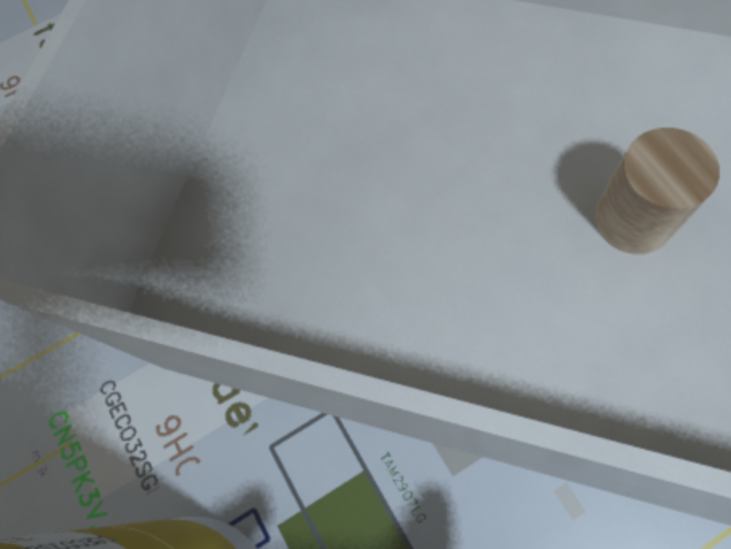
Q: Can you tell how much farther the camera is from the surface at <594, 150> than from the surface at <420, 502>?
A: 3.5 centimeters more distance.
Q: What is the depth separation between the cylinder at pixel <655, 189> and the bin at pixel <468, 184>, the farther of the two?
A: About 4.7 centimeters further away.
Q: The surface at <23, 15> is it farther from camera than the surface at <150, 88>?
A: yes
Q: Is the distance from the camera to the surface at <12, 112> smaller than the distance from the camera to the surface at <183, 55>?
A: yes
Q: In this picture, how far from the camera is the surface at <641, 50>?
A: 21.6 centimeters or so.
